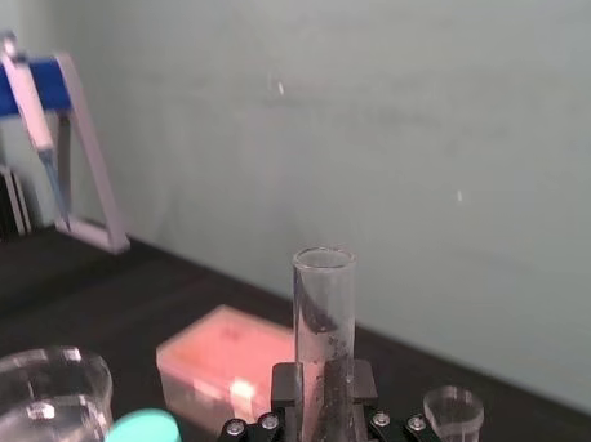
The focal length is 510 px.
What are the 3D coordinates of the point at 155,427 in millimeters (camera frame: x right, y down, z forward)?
(-66, 98, 243)

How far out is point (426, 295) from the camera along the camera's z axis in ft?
2.666

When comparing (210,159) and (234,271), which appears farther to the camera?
(234,271)

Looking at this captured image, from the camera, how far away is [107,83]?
1.174 metres

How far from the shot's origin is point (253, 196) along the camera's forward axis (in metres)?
0.989

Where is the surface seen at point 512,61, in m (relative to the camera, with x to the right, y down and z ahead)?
(0.268, -0.198, 0.618)

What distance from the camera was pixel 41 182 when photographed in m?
1.572

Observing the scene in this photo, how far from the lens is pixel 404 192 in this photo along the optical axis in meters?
0.775

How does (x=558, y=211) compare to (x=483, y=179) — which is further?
(x=483, y=179)

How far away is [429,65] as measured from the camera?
68.5 centimetres

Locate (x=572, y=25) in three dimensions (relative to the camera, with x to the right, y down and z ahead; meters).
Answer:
(0.315, -0.224, 0.567)

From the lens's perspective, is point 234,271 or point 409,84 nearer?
point 409,84

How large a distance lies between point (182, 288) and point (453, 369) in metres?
0.324

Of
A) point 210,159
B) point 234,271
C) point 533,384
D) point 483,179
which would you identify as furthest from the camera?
point 234,271

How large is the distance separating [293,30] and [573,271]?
21.21 inches

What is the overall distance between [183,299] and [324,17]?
1.540ft

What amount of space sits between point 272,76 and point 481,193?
1.302 ft

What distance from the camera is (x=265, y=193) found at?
3.166 feet

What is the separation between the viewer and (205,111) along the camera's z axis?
0.993 meters

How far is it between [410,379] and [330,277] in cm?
34.5

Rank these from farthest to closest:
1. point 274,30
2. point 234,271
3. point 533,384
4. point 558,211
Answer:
1. point 234,271
2. point 274,30
3. point 533,384
4. point 558,211

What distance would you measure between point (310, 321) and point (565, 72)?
0.575 meters

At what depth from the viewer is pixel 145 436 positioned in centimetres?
23.7
